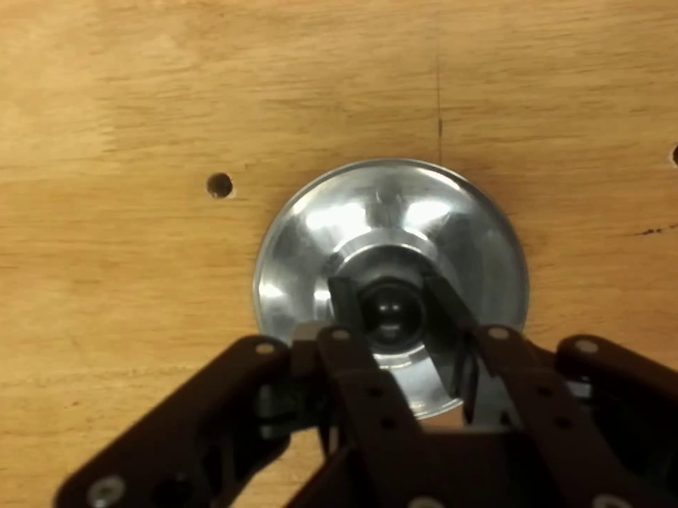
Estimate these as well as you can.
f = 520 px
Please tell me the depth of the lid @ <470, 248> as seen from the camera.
~18cm
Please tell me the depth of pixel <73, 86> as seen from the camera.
~19cm
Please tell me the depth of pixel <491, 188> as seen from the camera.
~19cm
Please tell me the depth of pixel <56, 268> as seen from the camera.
~20cm
